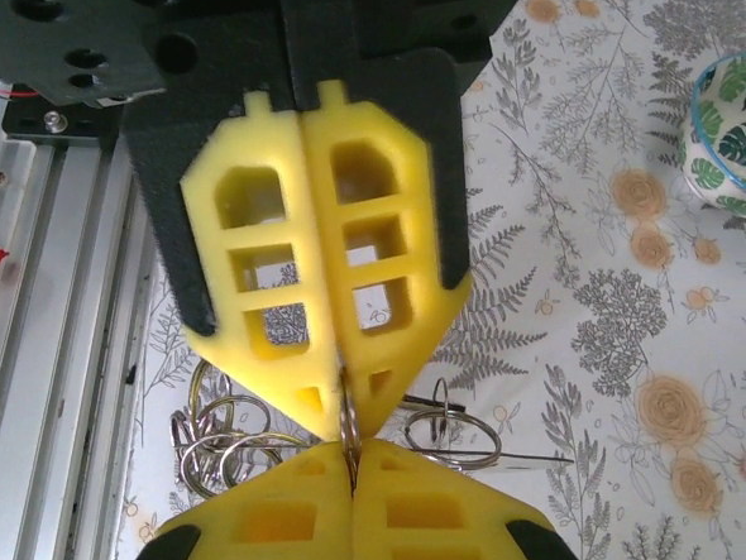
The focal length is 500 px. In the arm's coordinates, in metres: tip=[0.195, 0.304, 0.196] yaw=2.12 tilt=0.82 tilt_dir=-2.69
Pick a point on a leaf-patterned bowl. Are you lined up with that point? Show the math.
Leaf-patterned bowl: pixel (699, 149)
Going straight down, the gripper lands at: (314, 471)
Error right in the picture ≈ 0.235 m
Error up in the picture ≈ 0.180 m
Picture right, in the arm's axes = (cos(yaw), sin(yaw)) = (cos(2.12), sin(2.12)) = (-0.522, 0.853)
Picture up, in the arm's axes = (-sin(yaw), cos(yaw)) = (-0.853, -0.522)
Move = error right × picture right + error up × picture up = 0.235 × (-0.522, 0.853) + 0.180 × (-0.853, -0.522) = (-0.276, 0.106) m
Target = tip + move = (0.195, 0.304) + (-0.276, 0.106) = (-0.081, 0.410) m
Distance to move = √((-0.276)² + 0.106²) = 0.296 m
Lined up (within 0.02 m)? 0.296 ≥ 0.02, so no
